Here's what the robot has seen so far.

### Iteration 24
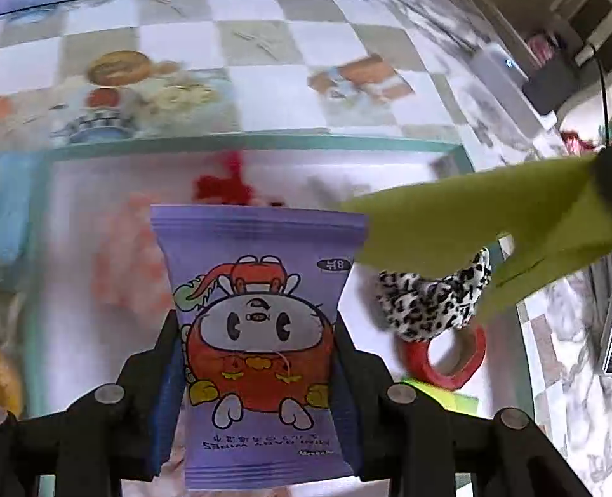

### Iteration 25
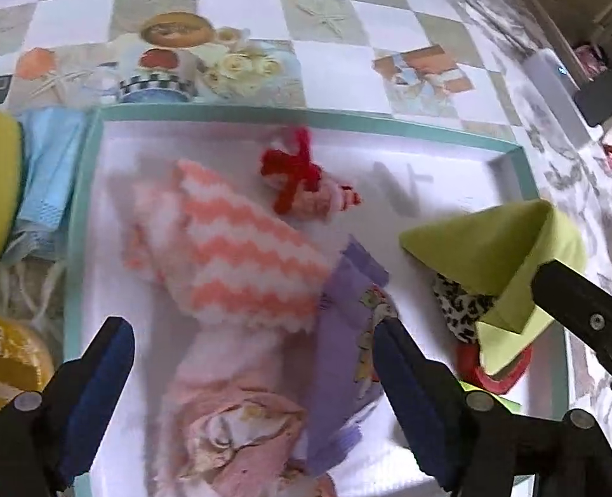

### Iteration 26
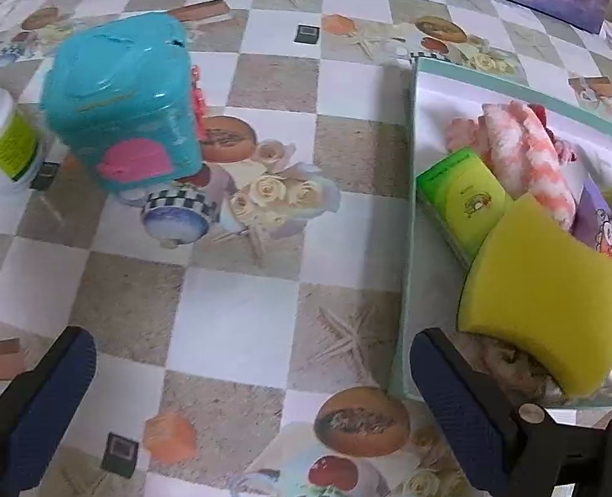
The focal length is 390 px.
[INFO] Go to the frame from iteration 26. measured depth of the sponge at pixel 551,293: 16.0 centimetres.
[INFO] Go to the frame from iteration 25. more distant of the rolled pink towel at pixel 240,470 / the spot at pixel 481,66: The spot at pixel 481,66.
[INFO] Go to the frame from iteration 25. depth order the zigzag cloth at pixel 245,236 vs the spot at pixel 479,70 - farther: The spot at pixel 479,70.
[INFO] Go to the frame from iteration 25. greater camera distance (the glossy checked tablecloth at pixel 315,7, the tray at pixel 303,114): The glossy checked tablecloth.
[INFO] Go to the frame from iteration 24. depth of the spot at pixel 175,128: 24.2 centimetres.
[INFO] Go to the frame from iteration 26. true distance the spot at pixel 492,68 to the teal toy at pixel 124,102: 31.0 centimetres.
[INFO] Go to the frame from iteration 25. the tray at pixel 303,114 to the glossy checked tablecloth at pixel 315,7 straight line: 13.9 centimetres.
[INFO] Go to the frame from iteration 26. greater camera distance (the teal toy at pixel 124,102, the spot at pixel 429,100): The spot at pixel 429,100.
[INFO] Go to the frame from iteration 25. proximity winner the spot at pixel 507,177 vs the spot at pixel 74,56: The spot at pixel 74,56.
